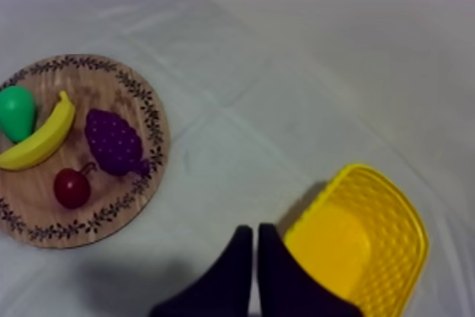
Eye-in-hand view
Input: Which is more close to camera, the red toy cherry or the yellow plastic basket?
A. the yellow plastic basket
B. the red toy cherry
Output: B
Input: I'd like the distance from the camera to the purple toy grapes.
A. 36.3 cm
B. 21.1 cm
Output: A
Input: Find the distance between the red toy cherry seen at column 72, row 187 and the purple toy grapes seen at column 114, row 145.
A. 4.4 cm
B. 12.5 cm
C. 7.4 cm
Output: C
